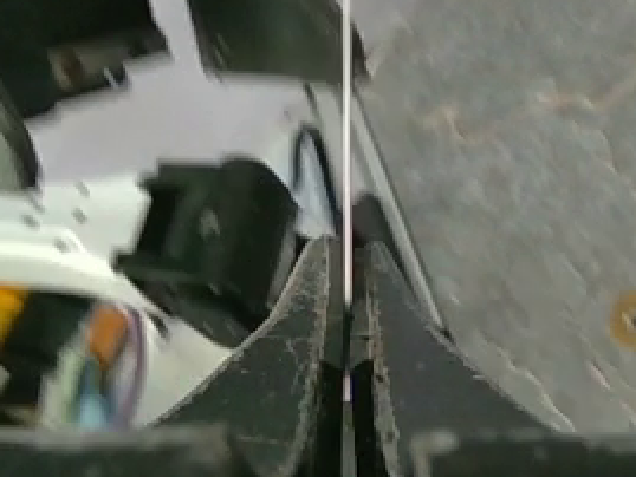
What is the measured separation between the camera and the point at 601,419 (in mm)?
376

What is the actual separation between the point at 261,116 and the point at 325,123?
4.04 inches

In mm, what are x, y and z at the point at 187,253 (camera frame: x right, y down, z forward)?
(-64, 7, 463)

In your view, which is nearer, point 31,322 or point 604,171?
point 604,171

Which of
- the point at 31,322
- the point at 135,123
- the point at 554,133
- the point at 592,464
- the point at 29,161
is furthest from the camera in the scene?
the point at 31,322

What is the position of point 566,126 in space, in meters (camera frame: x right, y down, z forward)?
(0.127, -0.058, 0.467)

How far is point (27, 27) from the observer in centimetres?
23.7

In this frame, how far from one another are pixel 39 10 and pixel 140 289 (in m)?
0.26

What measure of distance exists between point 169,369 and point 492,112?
400 millimetres

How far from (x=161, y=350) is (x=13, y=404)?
552mm

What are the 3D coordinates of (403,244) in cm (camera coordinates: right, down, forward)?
(5.2, 0.3, 56.3)

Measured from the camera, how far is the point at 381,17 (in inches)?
29.87

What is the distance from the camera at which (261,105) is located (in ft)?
2.66

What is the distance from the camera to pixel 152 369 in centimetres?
84.0

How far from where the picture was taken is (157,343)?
0.86 metres

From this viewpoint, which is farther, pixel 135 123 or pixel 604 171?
pixel 135 123

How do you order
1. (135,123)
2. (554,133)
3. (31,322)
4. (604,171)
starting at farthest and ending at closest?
(31,322), (135,123), (554,133), (604,171)

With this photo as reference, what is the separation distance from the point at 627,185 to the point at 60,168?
543 mm

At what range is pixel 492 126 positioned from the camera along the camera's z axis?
1.729 ft

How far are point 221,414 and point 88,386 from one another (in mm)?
878

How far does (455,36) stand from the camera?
0.61 metres

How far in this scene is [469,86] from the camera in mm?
569

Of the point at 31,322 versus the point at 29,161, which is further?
the point at 31,322
